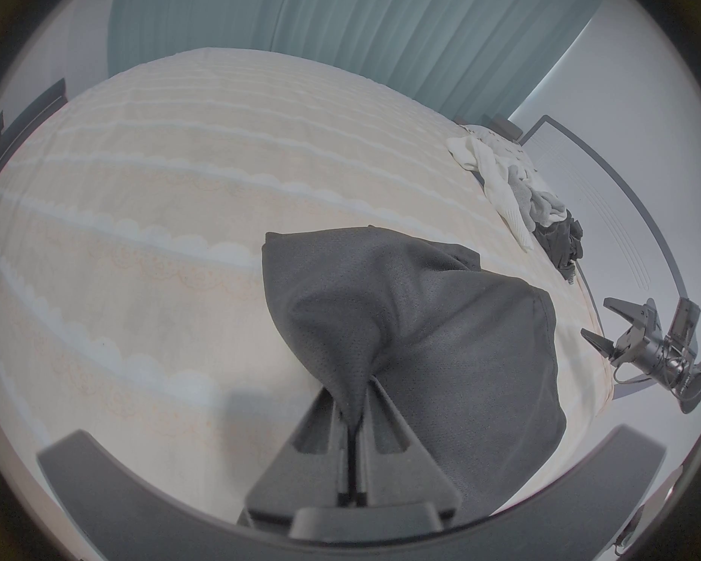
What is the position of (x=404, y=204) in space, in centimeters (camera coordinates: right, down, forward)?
(5.8, -8.0, 19.6)

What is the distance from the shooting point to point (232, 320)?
0.093 meters

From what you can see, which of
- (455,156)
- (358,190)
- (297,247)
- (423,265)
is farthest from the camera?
(455,156)

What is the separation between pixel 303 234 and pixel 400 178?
169 mm

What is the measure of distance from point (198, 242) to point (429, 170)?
31.6 cm

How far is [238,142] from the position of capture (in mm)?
155

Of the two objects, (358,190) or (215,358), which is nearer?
(215,358)

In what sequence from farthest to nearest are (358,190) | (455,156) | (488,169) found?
(455,156) > (488,169) > (358,190)

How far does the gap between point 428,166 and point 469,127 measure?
41.11 inches

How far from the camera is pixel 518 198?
12.14 inches

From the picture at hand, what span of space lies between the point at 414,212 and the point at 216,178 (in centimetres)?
19.0

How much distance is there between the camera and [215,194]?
12.2 centimetres

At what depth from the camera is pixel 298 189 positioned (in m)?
0.152

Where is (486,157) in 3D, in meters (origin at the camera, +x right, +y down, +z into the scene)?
(0.299, -0.268, 0.330)

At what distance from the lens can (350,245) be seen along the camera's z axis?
12.0 centimetres

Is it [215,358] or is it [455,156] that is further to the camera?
[455,156]

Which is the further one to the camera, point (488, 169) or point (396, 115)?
point (396, 115)

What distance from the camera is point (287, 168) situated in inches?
6.31

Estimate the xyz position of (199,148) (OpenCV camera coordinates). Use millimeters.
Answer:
(-146, -127, 135)

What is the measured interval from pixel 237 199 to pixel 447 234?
0.207m

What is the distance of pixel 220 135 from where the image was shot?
0.497 ft

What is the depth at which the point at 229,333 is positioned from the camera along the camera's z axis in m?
0.089

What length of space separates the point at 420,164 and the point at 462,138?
254 mm
